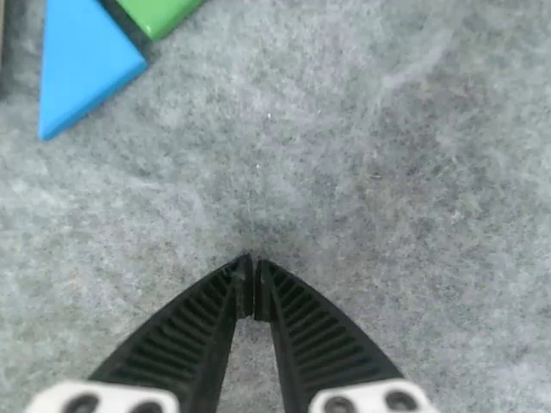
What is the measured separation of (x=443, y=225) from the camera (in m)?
0.13

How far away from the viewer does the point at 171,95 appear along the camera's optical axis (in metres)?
0.11

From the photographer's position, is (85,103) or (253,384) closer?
(85,103)

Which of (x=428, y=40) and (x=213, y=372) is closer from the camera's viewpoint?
(x=213, y=372)

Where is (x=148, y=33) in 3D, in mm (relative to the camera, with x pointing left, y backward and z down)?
(36, -102, -45)

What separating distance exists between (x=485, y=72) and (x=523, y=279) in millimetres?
70

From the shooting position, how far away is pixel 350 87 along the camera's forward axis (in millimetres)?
117

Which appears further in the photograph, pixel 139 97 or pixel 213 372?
pixel 139 97

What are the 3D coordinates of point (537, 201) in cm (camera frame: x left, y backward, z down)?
(-8.3, -12.8, -0.2)

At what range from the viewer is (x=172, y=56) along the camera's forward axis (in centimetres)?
11.0

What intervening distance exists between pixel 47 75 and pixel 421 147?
107 mm

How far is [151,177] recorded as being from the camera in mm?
115

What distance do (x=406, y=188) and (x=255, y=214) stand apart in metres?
0.05

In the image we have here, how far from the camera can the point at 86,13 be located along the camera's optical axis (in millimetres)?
99

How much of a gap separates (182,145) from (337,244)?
0.185ft

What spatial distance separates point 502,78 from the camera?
120mm

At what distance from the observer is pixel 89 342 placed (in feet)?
0.40

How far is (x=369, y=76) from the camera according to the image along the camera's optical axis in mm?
117

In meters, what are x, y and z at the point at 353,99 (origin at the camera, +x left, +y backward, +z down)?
(-0.021, -0.117, -0.032)

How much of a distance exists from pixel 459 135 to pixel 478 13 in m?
0.04

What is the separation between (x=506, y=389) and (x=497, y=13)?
127 mm
